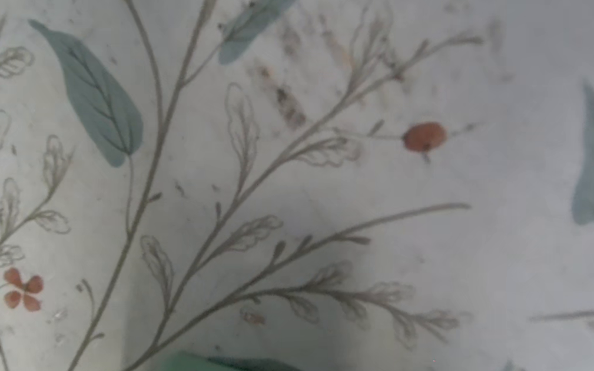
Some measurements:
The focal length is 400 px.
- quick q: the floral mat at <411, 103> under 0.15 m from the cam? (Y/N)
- Y
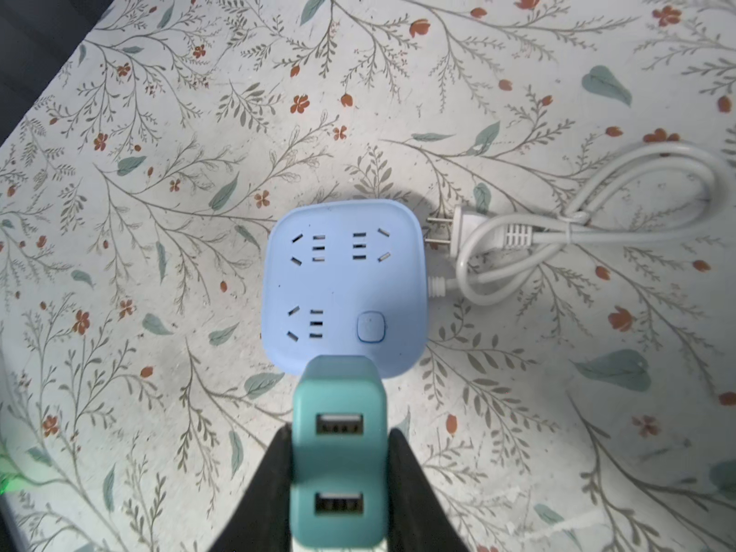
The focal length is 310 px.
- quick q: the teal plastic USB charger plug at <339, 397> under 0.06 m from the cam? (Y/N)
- N
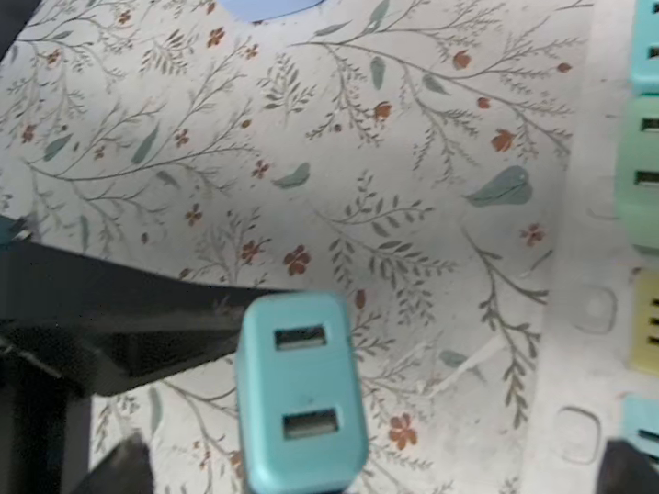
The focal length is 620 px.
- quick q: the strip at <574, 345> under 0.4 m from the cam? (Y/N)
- Y
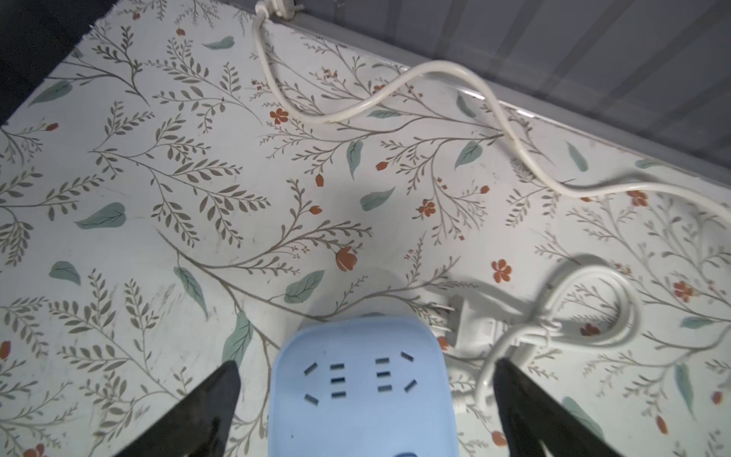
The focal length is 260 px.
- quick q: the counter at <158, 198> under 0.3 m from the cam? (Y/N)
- Y
